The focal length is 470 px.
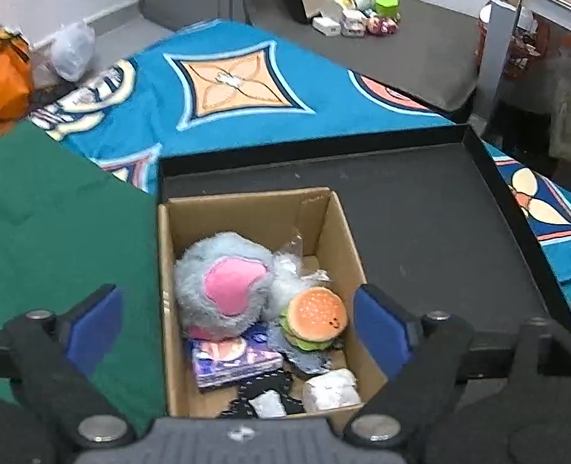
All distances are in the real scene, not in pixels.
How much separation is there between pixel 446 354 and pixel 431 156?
0.53 m

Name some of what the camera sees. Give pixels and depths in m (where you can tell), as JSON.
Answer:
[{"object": "small plush hamburger", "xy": [313, 317], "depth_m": 0.365}, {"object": "ball", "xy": [225, 285], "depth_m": 0.357}, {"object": "open brown cardboard box", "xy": [178, 263]}]

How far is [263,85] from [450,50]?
0.42m

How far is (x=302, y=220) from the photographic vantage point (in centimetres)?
43.0

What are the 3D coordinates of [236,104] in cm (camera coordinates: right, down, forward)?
(-6.6, -17.6, 62.6)

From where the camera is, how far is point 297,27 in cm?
83.8

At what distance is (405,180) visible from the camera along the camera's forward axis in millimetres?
546

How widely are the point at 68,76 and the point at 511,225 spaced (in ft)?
4.28

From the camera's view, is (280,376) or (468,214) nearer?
(280,376)

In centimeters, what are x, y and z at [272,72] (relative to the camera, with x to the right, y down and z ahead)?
(-1.7, -23.6, 67.0)

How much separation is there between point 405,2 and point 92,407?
109.8 cm

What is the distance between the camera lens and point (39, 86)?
49.01 inches

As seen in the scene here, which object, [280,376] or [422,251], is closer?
[280,376]

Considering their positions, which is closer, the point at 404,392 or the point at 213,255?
the point at 404,392

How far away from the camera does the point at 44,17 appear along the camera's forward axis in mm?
1313

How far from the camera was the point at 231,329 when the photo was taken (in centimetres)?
36.6

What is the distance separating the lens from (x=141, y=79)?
2.117 feet

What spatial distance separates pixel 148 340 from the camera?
1.349ft
